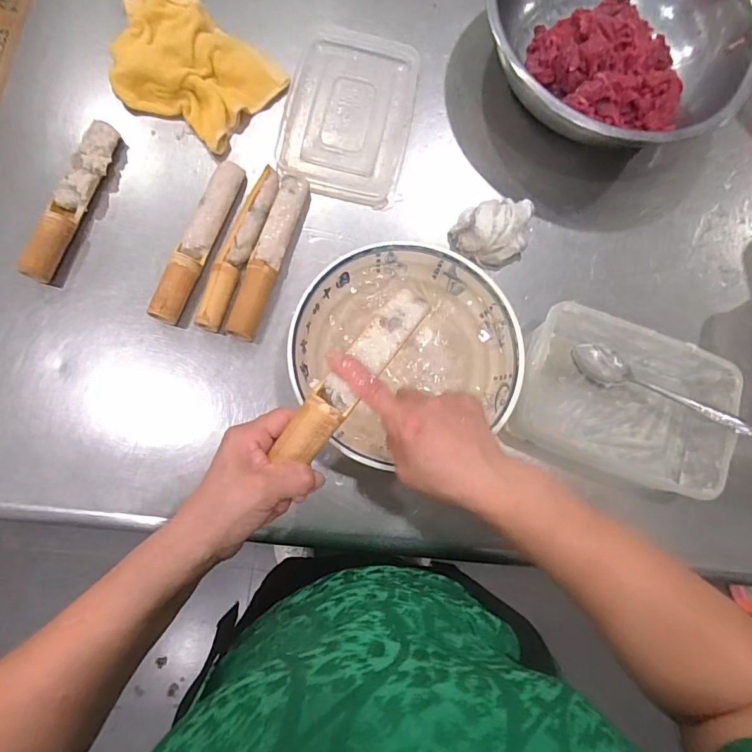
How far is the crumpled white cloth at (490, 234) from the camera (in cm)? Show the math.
Edge pixels: (447, 234), (529, 234)
Physical size ≈ 9.6 cm
Size in the image = 529 - 447 = 82 px
Focal length ≈ 470 px
Depth = focal length * physical size / size in the image = 470 * 9.6 / 82 = 55.0 cm
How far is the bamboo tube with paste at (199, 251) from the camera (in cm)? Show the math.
Edge pixels: (235, 163), (158, 320)
Physical size ≈ 19.1 cm
Size in the image = sqrt((235 - 158)^2 + (320 - 163)^2) = 175 px
Depth = focal length * physical size / size in the image = 470 * 19.1 / 175 = 51.3 cm
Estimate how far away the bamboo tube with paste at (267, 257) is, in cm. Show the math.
Edge pixels: (302, 177), (235, 336)
Physical size ≈ 19.0 cm
Size in the image = sqrt((302 - 235)^2 + (336 - 177)^2) = 173 px
Depth = focal length * physical size / size in the image = 470 * 19.0 / 173 = 51.6 cm
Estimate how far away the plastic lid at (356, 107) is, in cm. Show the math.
Edge pixels: (369, 34), (328, 196)
Physical size ≈ 20.6 cm
Size in the image = sqrt((369 - 328)^2 + (196 - 34)^2) = 167 px
Depth = focal length * physical size / size in the image = 470 * 20.6 / 167 = 58.0 cm
